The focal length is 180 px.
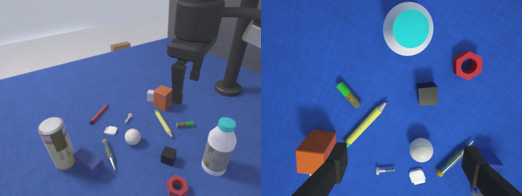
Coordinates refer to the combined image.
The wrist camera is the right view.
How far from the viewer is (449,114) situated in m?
0.326

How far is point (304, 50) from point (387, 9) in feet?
0.496

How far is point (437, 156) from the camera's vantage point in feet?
1.175

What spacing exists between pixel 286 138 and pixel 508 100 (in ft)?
1.385

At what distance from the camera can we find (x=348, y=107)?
1.073ft

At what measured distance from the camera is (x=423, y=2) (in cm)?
26.5

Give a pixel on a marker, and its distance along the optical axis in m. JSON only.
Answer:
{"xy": [365, 124], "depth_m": 0.323}

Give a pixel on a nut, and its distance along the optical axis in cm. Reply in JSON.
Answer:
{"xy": [473, 69], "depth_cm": 28.5}

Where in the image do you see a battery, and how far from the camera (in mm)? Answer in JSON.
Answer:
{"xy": [348, 94], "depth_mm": 303}

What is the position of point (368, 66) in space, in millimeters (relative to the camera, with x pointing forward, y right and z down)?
(300, -39, -53)

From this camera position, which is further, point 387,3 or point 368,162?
point 368,162

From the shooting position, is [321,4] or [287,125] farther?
[287,125]

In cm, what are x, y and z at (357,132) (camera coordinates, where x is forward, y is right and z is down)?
(32.9, -6.3, 6.4)

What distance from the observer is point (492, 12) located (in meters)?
0.266

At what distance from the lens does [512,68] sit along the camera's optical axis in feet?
0.963

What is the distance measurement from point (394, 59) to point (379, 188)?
281mm

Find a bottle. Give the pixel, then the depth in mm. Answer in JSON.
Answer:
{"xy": [408, 28], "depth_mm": 147}

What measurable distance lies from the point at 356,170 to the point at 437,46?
0.952 ft

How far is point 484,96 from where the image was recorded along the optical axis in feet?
1.023

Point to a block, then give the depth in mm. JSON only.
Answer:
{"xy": [427, 93], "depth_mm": 282}

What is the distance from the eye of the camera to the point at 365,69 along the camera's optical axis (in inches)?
11.87

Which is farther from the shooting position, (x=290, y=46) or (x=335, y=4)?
(x=290, y=46)

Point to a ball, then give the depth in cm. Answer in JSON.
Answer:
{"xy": [421, 150], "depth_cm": 30.8}
